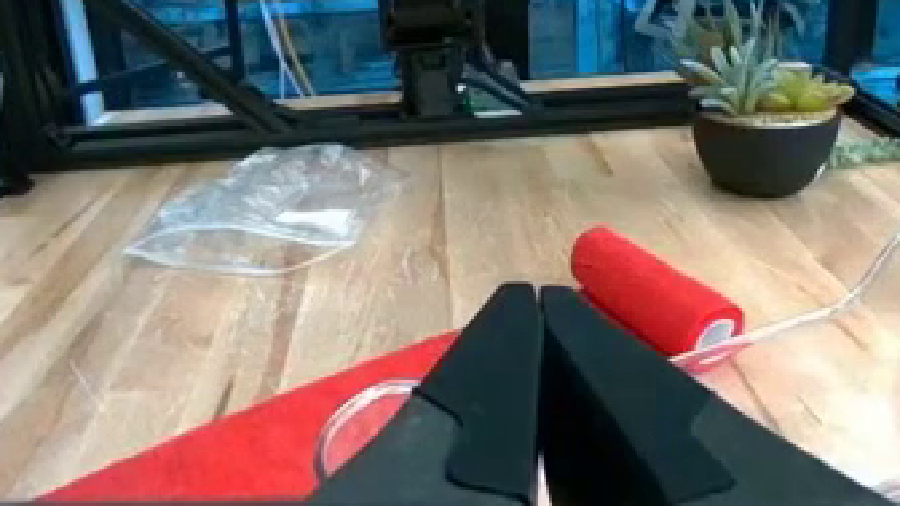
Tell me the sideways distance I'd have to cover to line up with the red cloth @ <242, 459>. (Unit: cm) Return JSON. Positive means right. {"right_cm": -10.5}
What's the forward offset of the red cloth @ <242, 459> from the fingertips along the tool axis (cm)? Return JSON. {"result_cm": 21.1}
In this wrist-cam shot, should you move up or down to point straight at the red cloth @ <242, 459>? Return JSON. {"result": "down"}
